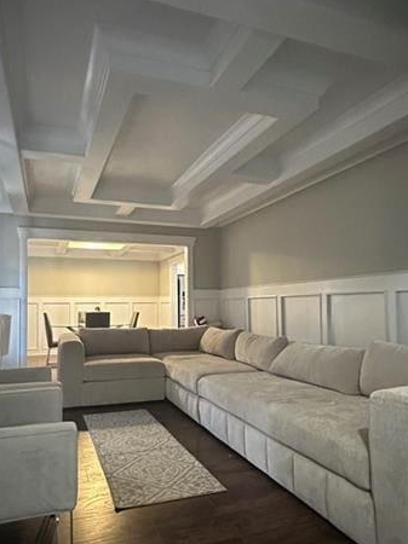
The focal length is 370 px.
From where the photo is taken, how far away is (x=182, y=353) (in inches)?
191

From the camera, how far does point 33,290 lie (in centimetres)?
806

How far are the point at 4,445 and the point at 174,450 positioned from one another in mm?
1689

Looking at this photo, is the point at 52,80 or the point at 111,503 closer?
the point at 111,503

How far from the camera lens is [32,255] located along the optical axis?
26.3 feet

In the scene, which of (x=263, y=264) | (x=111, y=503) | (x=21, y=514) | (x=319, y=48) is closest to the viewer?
(x=21, y=514)

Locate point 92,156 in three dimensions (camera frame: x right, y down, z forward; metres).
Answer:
(-1.00, -1.01, 3.30)

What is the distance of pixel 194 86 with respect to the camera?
234cm

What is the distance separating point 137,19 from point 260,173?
214cm

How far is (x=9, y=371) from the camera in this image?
2.24 meters

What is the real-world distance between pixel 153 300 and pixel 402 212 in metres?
6.82

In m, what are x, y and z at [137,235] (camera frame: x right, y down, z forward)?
(-1.06, -0.55, 5.76)

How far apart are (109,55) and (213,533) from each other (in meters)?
2.47

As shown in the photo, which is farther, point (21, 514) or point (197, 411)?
point (197, 411)

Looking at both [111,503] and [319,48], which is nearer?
[111,503]

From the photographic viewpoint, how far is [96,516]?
1.76m

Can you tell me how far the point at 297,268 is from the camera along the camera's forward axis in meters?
4.24

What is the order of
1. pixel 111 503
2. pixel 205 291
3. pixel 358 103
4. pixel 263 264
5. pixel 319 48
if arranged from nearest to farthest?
pixel 111 503
pixel 319 48
pixel 358 103
pixel 263 264
pixel 205 291

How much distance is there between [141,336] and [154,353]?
0.28m

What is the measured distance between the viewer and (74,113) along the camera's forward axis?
2.98 m

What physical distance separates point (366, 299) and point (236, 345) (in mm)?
1526

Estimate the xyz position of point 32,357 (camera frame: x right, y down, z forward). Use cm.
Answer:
(-368, 182, 756)

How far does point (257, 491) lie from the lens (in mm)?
2092
